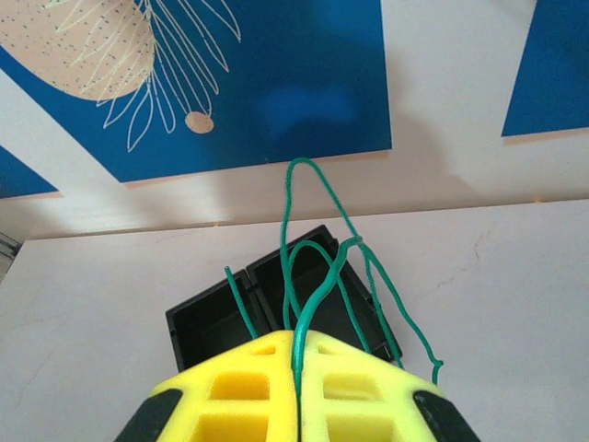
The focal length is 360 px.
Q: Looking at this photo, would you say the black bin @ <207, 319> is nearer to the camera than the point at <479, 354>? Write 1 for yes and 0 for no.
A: 0
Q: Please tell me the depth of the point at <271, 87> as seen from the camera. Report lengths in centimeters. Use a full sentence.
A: In camera coordinates, the point at <271, 87> has a depth of 39.5 cm.
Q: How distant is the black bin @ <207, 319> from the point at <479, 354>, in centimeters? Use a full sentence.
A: The distance separating the point at <479, 354> and the black bin @ <207, 319> is roughly 35.1 cm.
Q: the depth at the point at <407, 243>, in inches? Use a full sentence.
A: The distance from the camera to the point at <407, 243> is 20.4 in.
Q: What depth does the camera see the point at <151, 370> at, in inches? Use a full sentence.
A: The point at <151, 370> has a depth from the camera of 20.5 in.
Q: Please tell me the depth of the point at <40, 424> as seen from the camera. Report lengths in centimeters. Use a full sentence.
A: The range from the camera to the point at <40, 424> is 52.2 cm.
